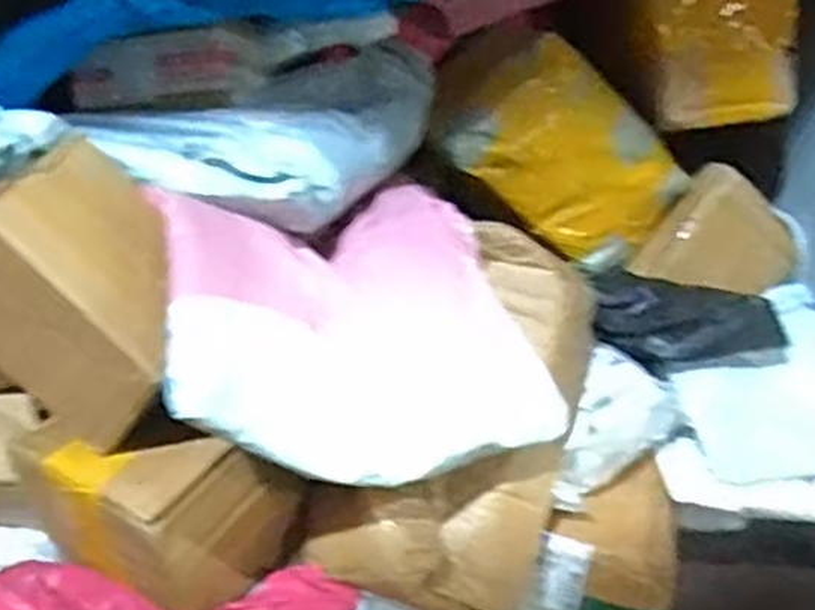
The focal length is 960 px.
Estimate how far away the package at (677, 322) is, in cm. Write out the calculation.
Edges: (594, 310), (786, 348)
Physical size ~ 16.1 cm
Size in the image = sqrt((786 - 594)**2 + (348 - 310)**2) = 196 px
Distance from the camera = focal length * physical size / size in the image = 960 * 16.1 / 196 = 78.9 cm
